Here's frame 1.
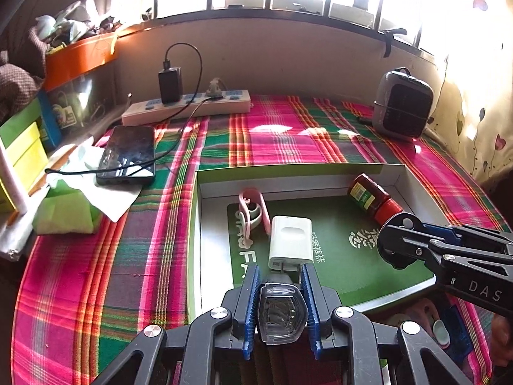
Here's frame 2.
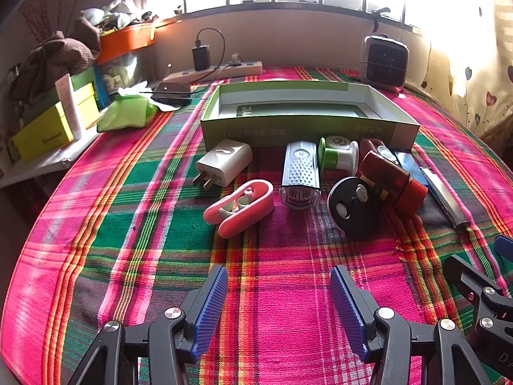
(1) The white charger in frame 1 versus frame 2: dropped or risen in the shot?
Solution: Dropped
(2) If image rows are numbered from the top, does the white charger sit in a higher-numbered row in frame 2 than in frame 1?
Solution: No
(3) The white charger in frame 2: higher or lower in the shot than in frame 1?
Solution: Higher
